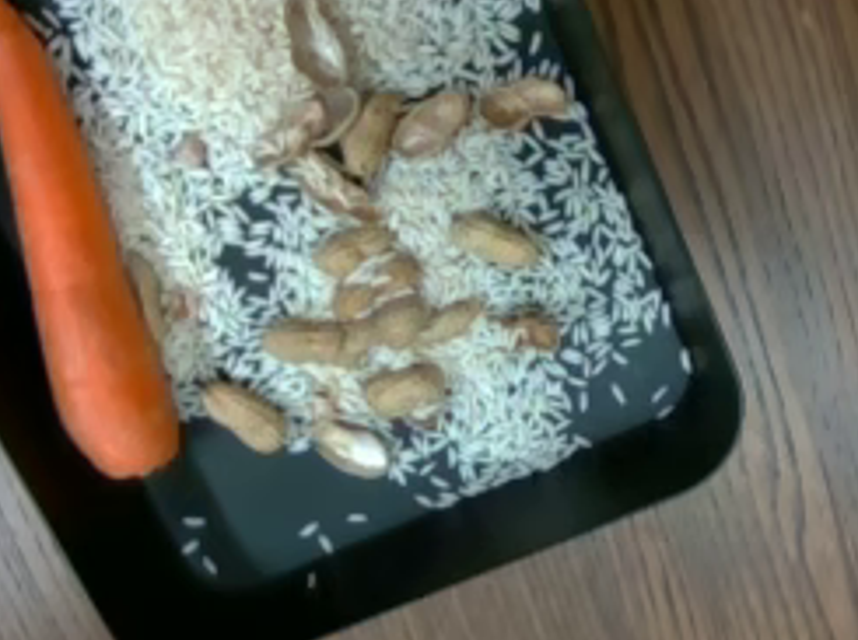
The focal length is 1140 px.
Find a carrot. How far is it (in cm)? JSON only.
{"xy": [106, 368], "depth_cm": 30.8}
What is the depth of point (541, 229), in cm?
32.4
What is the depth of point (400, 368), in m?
0.332
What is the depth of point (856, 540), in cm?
35.6
